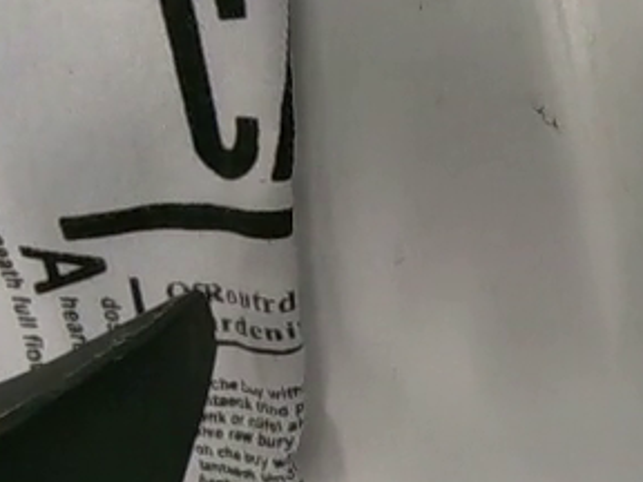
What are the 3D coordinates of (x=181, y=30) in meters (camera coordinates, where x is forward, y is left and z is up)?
(0.153, 0.023, 0.036)

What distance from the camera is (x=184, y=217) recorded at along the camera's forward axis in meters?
0.170

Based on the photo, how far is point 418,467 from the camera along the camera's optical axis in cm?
19.7

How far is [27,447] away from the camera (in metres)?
0.094

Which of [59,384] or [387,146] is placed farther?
[387,146]

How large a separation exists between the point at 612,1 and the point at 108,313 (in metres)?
0.113

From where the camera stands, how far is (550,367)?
18.1 cm

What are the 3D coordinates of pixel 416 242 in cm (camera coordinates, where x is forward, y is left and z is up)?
(17.1, -1.9, 0.0)

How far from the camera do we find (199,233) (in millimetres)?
170

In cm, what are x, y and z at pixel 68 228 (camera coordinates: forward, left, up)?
(17.3, 4.6, 0.2)

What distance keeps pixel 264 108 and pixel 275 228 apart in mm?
22

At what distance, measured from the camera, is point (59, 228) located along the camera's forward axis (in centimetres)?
17.3

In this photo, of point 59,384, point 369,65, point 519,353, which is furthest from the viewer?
point 519,353

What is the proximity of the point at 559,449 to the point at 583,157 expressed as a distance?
0.070m

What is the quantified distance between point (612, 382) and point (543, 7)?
0.271ft

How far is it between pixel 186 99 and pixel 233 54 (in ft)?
0.039

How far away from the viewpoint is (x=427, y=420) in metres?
0.190

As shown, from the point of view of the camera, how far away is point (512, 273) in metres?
0.172

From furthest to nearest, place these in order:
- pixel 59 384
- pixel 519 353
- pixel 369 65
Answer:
pixel 519 353
pixel 369 65
pixel 59 384

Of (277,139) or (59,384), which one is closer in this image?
(59,384)

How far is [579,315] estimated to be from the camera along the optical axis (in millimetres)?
175

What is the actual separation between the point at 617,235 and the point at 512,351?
0.034 meters
